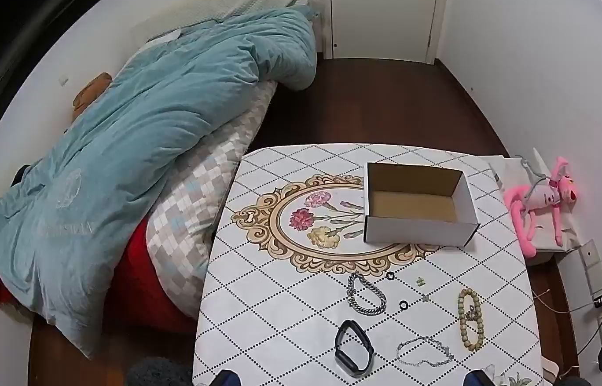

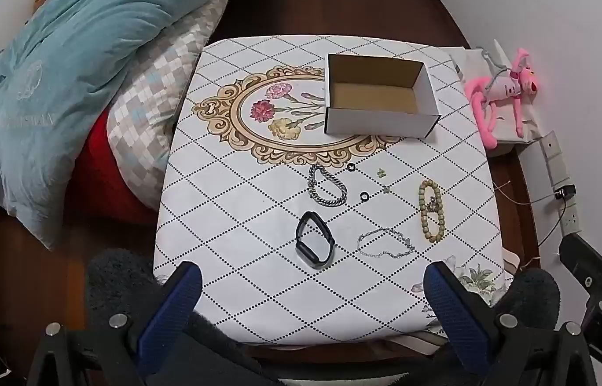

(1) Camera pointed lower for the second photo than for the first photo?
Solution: Yes
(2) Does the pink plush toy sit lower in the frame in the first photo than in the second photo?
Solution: Yes
